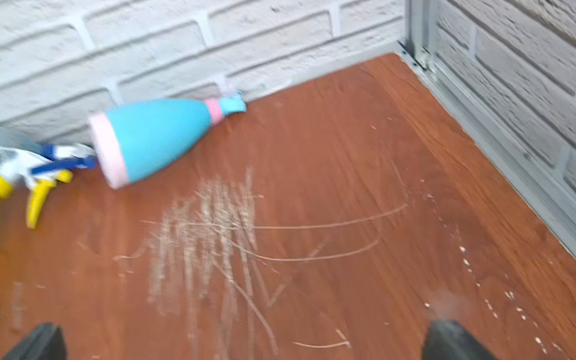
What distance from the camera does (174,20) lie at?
1.613 ft

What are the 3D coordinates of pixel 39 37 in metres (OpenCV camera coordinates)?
(-0.297, -0.158, 0.458)

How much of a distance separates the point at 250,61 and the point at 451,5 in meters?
0.26

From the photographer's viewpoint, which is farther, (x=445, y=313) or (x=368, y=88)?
(x=368, y=88)

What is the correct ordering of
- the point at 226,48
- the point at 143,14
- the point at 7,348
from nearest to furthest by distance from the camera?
1. the point at 7,348
2. the point at 143,14
3. the point at 226,48

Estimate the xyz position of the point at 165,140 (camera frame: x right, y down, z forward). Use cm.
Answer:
(-14.1, -4.3, 46.7)

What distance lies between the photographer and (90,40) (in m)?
0.48

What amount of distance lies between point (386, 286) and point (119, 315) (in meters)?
0.25

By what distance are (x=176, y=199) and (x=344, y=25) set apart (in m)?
0.31

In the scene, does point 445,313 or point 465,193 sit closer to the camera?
point 445,313

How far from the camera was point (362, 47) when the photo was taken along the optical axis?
0.60m

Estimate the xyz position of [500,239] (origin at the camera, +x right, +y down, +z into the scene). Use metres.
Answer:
(0.184, 0.045, 0.402)

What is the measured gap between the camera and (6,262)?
470mm

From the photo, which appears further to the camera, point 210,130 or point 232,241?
point 210,130

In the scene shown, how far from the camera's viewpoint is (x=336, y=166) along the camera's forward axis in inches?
18.91

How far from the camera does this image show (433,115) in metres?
0.51

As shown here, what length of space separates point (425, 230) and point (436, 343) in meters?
0.33

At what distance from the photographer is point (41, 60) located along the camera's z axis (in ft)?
1.56

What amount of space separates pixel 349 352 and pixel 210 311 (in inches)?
4.91

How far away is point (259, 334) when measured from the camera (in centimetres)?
37.9

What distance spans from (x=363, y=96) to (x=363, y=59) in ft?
0.31

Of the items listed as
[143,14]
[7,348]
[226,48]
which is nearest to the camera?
[7,348]

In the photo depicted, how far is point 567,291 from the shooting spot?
0.37 meters
